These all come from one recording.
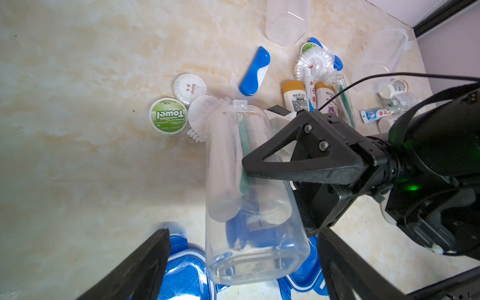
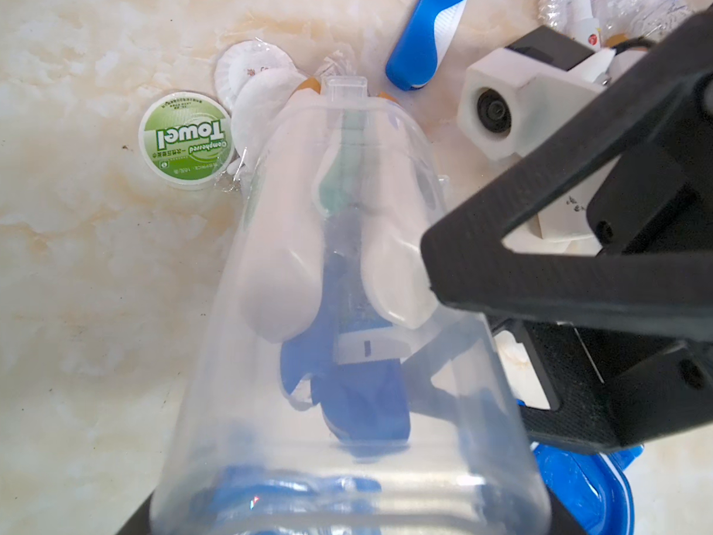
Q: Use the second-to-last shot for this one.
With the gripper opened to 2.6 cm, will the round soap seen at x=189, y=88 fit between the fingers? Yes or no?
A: no
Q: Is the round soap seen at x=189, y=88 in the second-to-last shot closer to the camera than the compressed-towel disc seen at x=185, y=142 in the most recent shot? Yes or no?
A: no
